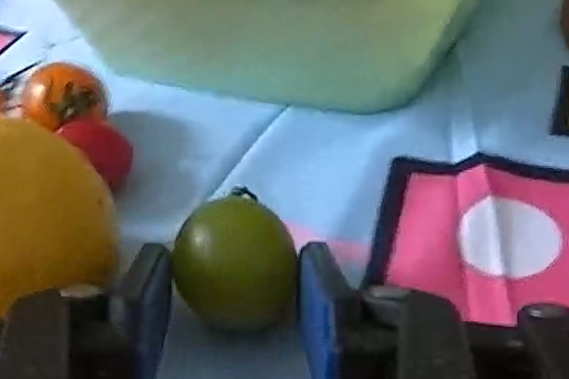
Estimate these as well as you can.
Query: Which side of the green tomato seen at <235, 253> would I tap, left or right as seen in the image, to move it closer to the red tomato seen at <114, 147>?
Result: Right
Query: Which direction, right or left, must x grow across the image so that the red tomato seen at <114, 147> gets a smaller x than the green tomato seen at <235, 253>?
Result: Right
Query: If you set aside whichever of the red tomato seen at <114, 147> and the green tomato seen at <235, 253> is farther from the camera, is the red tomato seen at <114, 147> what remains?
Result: No
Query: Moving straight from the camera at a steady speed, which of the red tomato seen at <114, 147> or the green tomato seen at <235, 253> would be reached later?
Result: The red tomato
